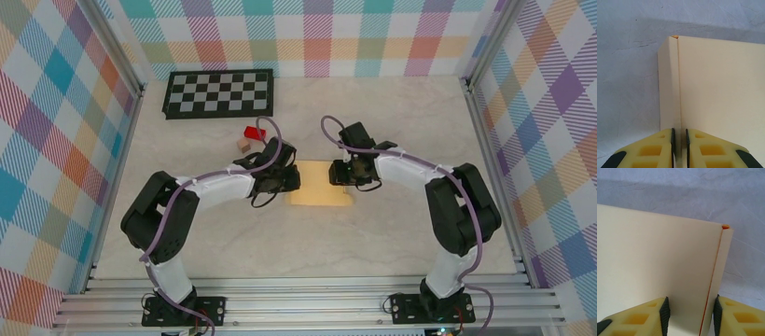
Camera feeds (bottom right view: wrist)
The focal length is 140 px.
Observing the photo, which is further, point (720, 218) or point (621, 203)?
point (621, 203)

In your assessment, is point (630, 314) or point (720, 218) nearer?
point (630, 314)

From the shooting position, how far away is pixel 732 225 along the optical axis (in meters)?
0.11

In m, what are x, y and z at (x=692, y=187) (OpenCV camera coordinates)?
(0.010, -0.057, 0.120)

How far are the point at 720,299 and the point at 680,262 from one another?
0.04 metres

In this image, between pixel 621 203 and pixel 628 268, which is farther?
pixel 621 203

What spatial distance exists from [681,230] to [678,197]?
0.05 metres

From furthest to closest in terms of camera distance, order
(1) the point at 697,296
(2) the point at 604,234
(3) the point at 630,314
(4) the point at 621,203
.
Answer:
(4) the point at 621,203
(2) the point at 604,234
(1) the point at 697,296
(3) the point at 630,314

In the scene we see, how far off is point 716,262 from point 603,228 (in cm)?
9.1

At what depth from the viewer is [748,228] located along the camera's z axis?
0.11 metres

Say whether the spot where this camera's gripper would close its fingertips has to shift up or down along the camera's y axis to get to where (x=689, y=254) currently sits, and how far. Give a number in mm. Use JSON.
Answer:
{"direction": "up", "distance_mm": 34}

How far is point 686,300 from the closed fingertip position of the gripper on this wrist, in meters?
0.004

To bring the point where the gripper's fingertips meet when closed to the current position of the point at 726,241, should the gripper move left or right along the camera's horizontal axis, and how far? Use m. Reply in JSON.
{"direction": "right", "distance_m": 0.022}

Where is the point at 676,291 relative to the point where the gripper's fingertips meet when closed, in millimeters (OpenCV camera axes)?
(-10, -8, 4)

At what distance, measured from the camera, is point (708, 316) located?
9.0 centimetres

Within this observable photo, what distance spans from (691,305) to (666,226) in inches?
2.24

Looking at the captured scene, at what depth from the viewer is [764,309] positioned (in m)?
0.11

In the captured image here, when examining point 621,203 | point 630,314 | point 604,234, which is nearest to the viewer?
point 630,314

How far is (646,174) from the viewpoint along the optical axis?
133mm

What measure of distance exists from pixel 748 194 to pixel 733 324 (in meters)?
0.10

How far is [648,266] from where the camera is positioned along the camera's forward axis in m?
0.10

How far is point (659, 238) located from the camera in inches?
3.85

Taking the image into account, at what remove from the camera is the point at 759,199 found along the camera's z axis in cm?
10.5

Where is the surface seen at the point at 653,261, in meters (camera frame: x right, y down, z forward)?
(-0.019, 0.007, 0.100)

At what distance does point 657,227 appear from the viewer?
9.8 cm

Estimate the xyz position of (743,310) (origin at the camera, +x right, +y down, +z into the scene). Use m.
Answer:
(0.032, 0.030, 0.068)

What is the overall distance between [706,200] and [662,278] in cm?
7.5
